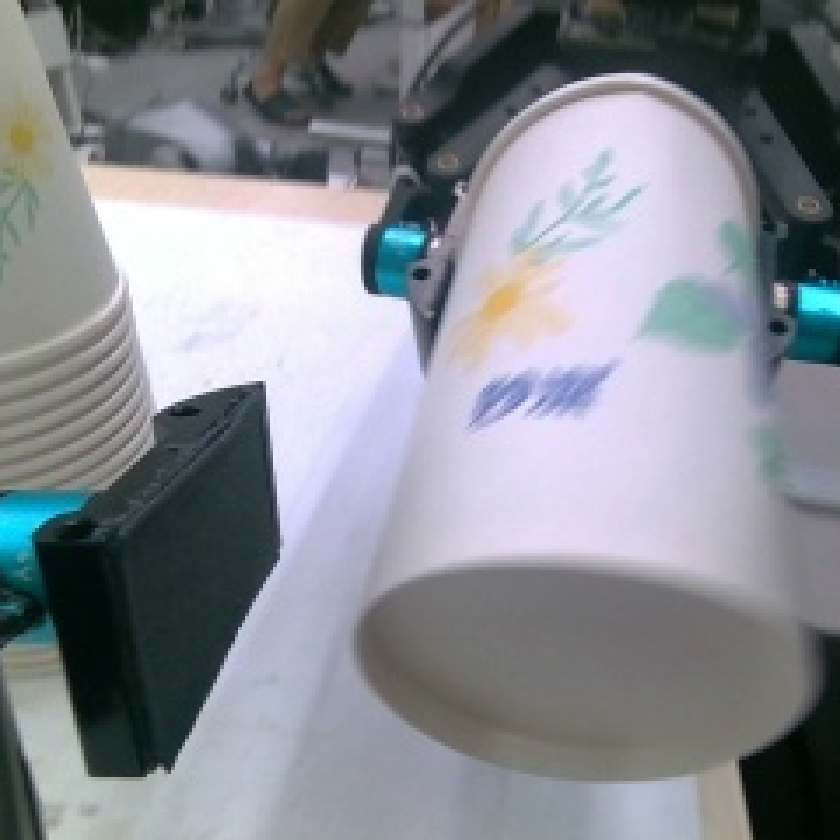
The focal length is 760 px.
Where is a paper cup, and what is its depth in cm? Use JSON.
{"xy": [586, 645], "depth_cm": 9.0}
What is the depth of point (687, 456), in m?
0.091
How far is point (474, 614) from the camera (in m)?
0.089
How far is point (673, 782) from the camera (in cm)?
20.5
